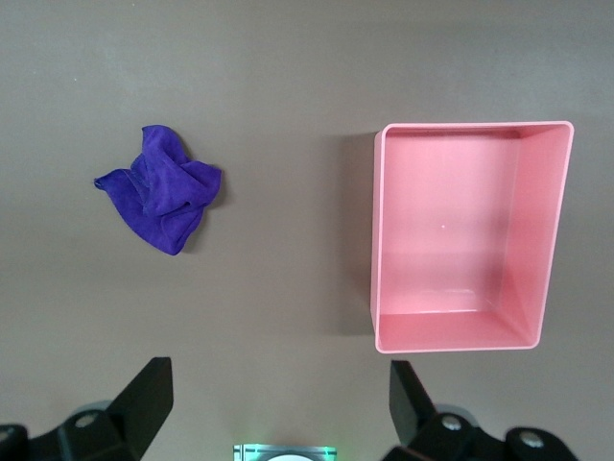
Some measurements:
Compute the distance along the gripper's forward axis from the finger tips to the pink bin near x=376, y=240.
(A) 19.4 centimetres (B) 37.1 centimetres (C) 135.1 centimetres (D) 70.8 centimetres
(B) 37.1 centimetres
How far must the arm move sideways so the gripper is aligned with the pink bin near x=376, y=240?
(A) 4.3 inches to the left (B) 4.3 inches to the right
(B) 4.3 inches to the right
